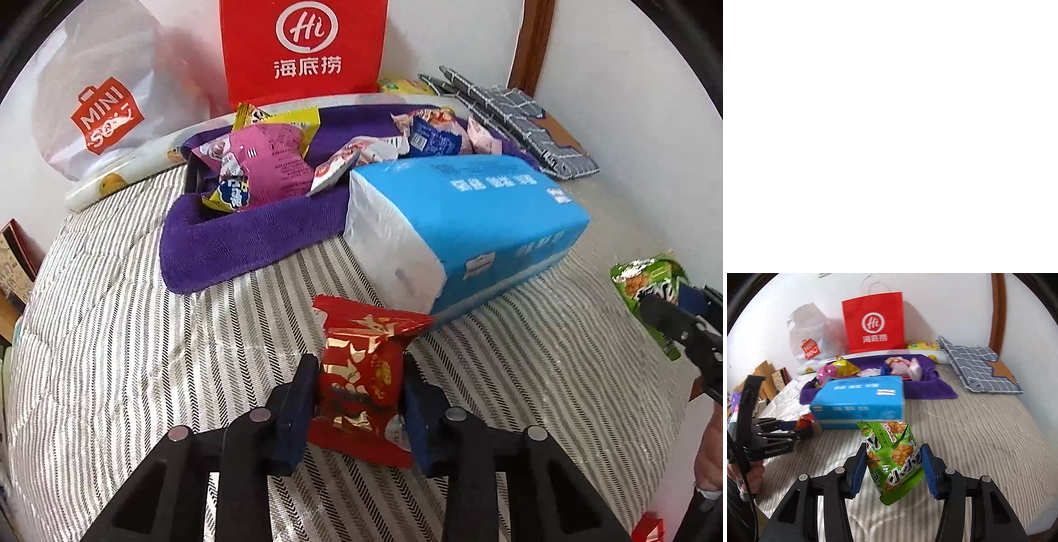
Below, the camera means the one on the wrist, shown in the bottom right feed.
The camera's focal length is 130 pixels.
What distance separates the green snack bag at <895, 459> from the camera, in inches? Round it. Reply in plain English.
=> Roughly 4 inches from the viewpoint.
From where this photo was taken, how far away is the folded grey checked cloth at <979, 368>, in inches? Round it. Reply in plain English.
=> It's about 13 inches away.
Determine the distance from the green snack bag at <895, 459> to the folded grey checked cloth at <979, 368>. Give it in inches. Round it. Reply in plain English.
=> Best guess: 16 inches.
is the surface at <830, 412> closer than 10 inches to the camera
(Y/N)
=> Y
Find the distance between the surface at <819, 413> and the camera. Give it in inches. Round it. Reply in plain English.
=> That's 7 inches.
